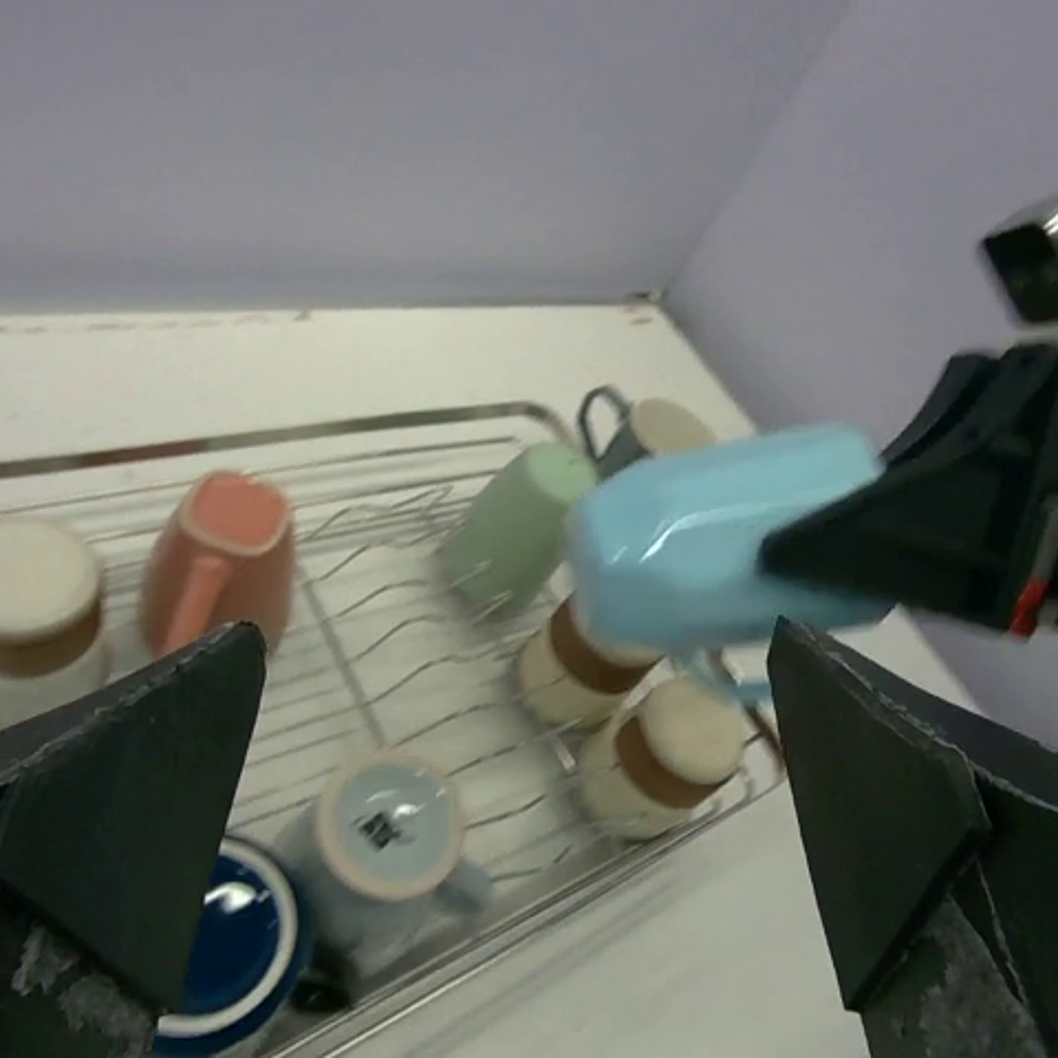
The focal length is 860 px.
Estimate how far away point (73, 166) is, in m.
0.58
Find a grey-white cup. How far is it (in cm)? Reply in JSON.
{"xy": [653, 428], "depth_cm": 66.0}
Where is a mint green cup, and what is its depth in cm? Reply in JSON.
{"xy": [501, 556], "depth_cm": 55.5}
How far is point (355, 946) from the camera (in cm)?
37.8
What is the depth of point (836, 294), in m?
0.91
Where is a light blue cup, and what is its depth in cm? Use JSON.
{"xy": [666, 538], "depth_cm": 29.9}
